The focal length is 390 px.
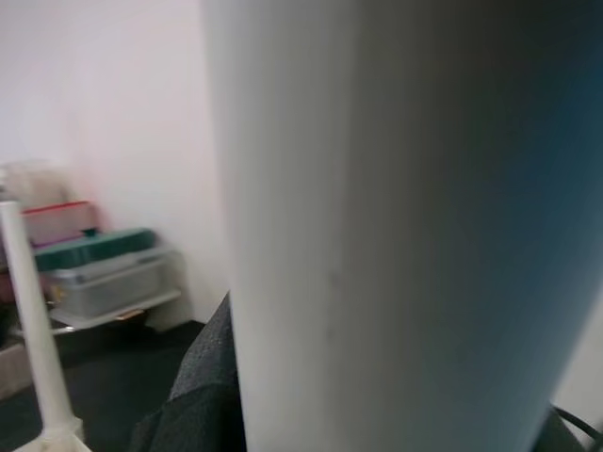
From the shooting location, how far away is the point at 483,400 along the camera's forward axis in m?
0.062

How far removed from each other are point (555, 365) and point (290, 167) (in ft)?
0.182

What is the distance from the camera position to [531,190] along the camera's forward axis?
0.058m

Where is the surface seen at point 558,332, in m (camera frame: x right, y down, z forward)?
(0.042, 0.018, 0.064)

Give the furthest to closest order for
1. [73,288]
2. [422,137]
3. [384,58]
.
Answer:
[73,288], [384,58], [422,137]

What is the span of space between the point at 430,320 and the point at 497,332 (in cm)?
1.1

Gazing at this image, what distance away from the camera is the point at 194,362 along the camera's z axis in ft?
0.229

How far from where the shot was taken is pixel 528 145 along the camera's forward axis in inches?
2.24

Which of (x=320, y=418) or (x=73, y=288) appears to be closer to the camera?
(x=320, y=418)

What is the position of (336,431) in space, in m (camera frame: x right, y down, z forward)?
(0.005, 0.034, 0.064)

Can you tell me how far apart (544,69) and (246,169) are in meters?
0.062

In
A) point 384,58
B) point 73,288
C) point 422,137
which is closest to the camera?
point 422,137

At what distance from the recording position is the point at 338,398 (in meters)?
0.064

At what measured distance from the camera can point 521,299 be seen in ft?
0.201

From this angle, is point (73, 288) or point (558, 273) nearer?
point (558, 273)

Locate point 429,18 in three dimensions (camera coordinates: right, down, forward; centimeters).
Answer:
(1.8, -3.0, 5.5)

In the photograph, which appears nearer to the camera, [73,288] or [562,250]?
[562,250]

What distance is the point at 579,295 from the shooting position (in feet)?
0.211

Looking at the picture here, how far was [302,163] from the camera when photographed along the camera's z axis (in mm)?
62

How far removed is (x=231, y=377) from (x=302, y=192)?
3.4cm

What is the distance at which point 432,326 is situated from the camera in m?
0.061

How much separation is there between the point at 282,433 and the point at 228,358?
1.6cm
